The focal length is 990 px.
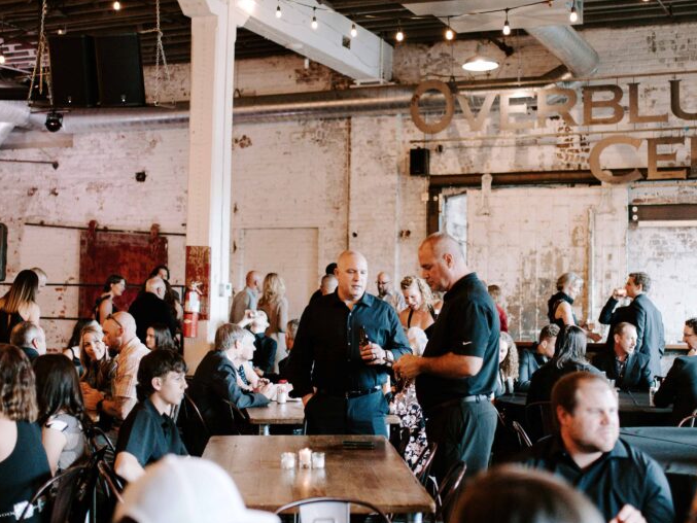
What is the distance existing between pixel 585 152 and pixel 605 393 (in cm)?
881

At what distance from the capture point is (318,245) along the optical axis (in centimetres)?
1281

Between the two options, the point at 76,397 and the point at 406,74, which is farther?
the point at 406,74

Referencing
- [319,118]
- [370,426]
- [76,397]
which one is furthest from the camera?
[319,118]

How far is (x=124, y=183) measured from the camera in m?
14.0

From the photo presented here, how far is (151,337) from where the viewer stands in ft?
25.9

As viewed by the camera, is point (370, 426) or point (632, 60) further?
point (632, 60)

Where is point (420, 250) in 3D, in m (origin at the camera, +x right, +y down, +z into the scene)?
(0.35, -0.05, 4.79)

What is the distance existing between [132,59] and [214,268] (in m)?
2.40

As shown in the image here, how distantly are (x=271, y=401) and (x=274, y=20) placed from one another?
450 cm

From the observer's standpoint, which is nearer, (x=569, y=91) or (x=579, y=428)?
(x=579, y=428)

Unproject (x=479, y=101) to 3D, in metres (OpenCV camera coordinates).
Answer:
(1.58, -1.93, 11.93)

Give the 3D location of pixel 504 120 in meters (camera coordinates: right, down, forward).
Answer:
(1.75, -1.57, 11.06)

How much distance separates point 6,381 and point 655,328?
6817 millimetres

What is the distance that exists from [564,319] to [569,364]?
310 centimetres

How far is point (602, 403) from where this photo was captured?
3099mm

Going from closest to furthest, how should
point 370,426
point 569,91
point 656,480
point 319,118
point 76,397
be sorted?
point 656,480
point 76,397
point 370,426
point 569,91
point 319,118

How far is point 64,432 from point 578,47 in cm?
786

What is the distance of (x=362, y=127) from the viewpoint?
12.6m

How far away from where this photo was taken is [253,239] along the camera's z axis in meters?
13.2

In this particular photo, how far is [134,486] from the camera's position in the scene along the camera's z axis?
1.65m

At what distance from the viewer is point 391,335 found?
570cm

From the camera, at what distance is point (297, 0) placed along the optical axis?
34.2ft
